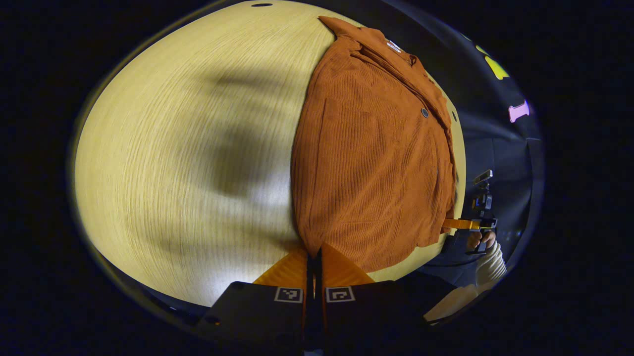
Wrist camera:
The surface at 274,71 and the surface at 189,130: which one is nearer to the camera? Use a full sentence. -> Looking at the surface at 274,71 and the surface at 189,130, the camera sits closer to the surface at 189,130.
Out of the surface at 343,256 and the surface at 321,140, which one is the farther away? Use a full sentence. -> Of the surface at 343,256 and the surface at 321,140, the one with the larger depth is the surface at 321,140.
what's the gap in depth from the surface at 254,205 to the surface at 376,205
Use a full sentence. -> The distance from the camera to the surface at 376,205 exceeds that to the surface at 254,205 by 5.2 cm.
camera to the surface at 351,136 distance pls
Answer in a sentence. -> The camera's distance to the surface at 351,136 comes out to 16.0 cm.
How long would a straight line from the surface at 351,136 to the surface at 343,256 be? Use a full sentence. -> A string stretched from the surface at 351,136 to the surface at 343,256 would measure 13.2 cm.
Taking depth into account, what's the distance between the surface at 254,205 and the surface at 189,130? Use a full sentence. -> Measured point to point, the surface at 254,205 and the surface at 189,130 are 9.8 cm apart.
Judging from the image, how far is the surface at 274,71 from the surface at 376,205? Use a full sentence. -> The vector from the surface at 274,71 to the surface at 376,205 has a length of 21.2 cm.
